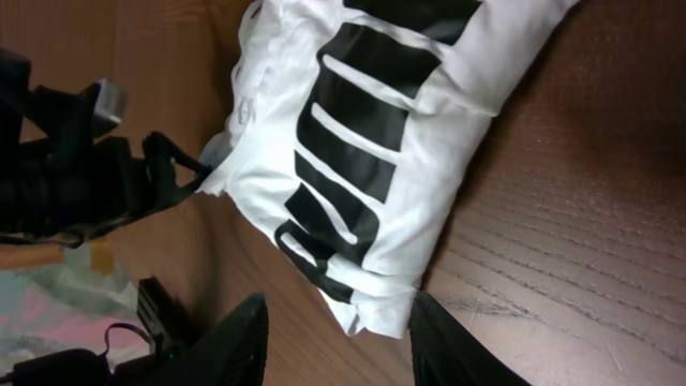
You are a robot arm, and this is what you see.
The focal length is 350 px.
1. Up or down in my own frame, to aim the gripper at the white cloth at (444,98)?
Move up.
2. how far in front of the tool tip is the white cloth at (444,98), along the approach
7.7 centimetres in the pointing direction.
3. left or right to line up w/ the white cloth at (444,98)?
Going by the photo, right.
